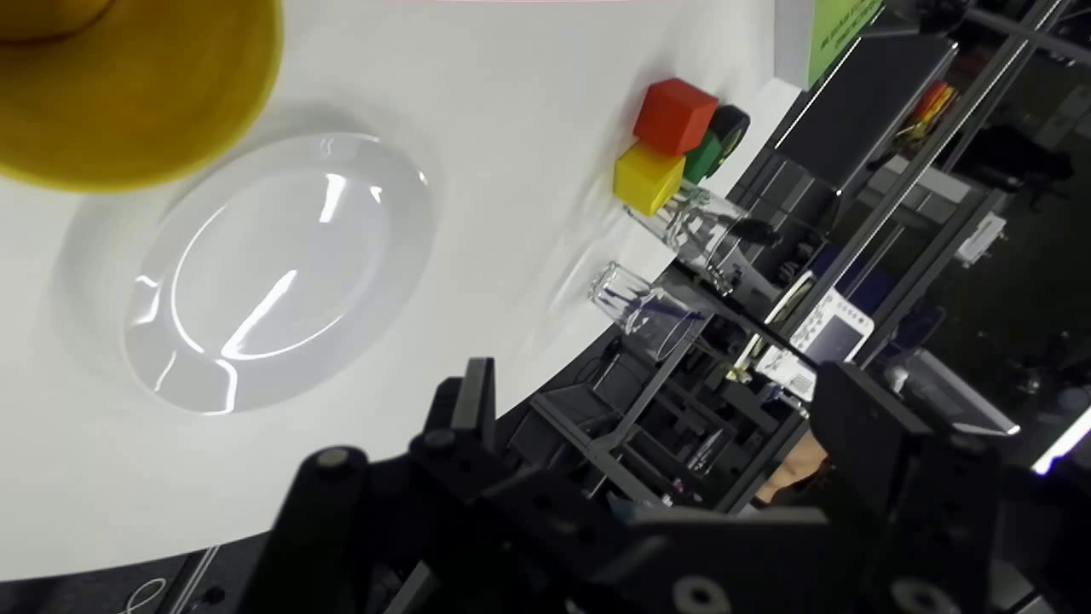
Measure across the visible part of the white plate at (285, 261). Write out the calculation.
Physical size ≈ 18.9 cm
Edge pixels: (155, 393), (396, 152)
Size in the image = √((396 - 155)² + (393 - 152)²) = 341 px
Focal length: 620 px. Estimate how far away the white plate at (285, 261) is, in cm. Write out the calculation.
Distance from the camera = focal length × physical size / size in the image = 620 × 18.9 / 341 = 34.4 cm
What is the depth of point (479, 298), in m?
0.567
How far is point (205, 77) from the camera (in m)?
0.189
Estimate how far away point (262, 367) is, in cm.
39.3
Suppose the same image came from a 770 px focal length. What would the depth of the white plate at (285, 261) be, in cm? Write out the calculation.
Distance from the camera = focal length × physical size / size in the image = 770 × 18.9 / 341 = 42.7 cm
